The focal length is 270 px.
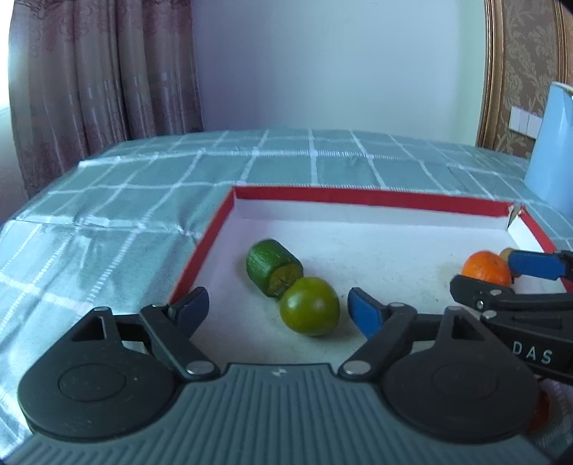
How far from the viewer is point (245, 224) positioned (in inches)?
9.81

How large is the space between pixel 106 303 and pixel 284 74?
3.534 feet

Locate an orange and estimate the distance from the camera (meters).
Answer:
(486,267), 0.150 meters

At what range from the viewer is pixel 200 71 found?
1.070 metres

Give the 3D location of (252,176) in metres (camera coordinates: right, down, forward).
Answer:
(-0.036, -0.067, 0.348)

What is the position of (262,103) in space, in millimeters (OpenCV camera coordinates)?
(-75, -543, 1080)

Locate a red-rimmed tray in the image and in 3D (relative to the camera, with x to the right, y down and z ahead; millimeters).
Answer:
(358, 195), at (73, -29, 241)

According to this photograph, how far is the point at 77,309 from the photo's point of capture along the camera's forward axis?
16.1 cm

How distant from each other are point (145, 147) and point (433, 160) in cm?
57.0

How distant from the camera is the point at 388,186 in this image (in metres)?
0.324

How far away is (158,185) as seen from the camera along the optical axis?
0.337 meters

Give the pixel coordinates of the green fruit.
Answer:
(309, 306)

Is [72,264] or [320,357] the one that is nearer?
[320,357]

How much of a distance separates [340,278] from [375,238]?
0.202ft

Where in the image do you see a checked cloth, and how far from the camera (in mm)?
(125,201), 304 mm

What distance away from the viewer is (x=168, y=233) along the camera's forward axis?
0.802 feet

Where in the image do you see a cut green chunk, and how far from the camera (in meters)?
(274, 265), 0.166 meters

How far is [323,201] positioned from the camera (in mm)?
246

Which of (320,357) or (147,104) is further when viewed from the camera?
(147,104)

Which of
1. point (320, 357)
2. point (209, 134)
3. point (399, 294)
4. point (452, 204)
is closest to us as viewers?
point (320, 357)

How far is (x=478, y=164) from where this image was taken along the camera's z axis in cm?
41.8

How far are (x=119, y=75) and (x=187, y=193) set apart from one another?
2.570 ft

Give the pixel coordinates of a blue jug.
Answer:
(554, 153)
